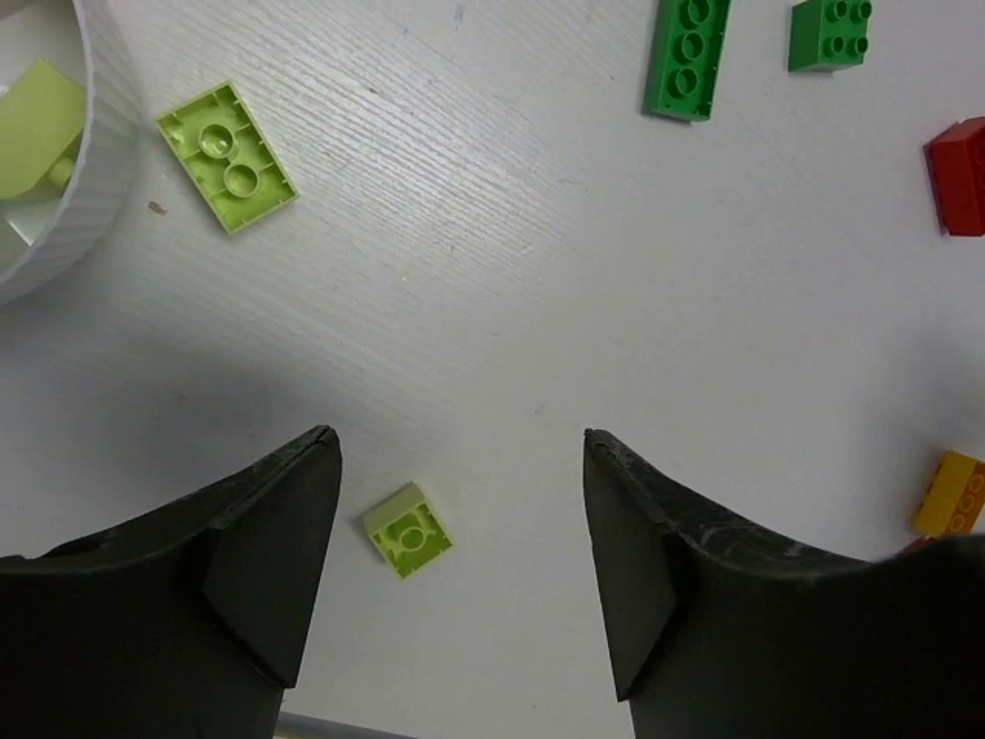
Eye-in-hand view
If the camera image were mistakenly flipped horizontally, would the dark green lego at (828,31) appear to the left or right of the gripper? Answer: left
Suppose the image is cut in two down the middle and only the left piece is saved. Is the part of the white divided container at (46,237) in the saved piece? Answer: yes
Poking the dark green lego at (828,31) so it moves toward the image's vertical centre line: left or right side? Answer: right
